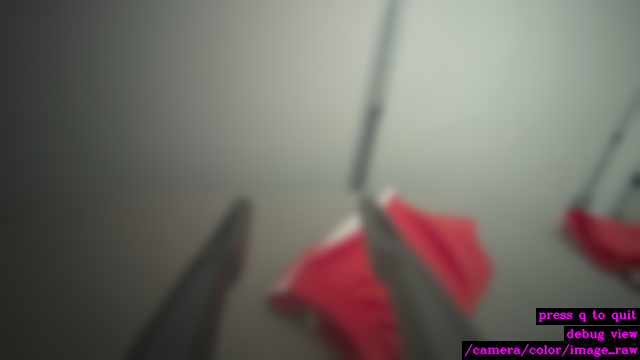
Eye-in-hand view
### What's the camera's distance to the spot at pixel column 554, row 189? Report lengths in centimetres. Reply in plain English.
Somewhere near 104.7 cm.

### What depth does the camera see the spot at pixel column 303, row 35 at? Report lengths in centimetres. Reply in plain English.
Close to 63.2 cm.

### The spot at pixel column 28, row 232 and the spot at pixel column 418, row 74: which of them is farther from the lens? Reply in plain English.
The spot at pixel column 418, row 74 is more distant.

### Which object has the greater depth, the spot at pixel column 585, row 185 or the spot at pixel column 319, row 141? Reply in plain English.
It would be the spot at pixel column 585, row 185.

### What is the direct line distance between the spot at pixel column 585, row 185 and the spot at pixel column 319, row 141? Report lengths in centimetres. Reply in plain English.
About 112.4 cm, straight-line.

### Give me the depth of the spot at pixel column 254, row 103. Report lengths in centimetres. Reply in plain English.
Approximately 66.1 cm.

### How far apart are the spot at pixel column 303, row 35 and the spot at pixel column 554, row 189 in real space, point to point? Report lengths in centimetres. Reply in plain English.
It's about 110.3 cm.

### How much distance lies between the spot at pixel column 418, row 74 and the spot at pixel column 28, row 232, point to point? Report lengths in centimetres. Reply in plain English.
It's about 84.6 cm.

